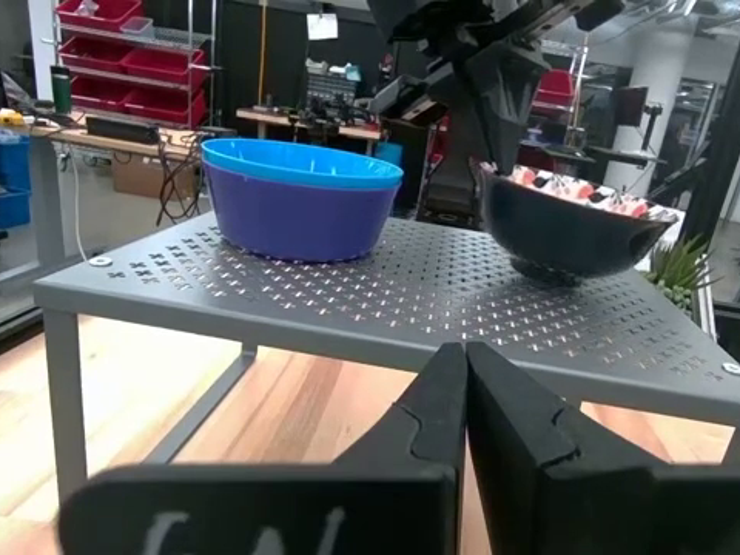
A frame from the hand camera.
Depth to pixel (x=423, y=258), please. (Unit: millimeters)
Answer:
Looks like 320 mm.
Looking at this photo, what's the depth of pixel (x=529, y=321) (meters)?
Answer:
Maybe 0.244 m.
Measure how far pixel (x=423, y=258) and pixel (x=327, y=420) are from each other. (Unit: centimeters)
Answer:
Straight line: 16.9 cm.
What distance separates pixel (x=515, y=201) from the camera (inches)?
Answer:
Roughly 10.3 in.
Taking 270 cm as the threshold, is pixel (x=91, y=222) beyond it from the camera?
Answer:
yep
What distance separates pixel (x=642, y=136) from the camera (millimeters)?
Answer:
It's roughly 3702 mm from the lens.
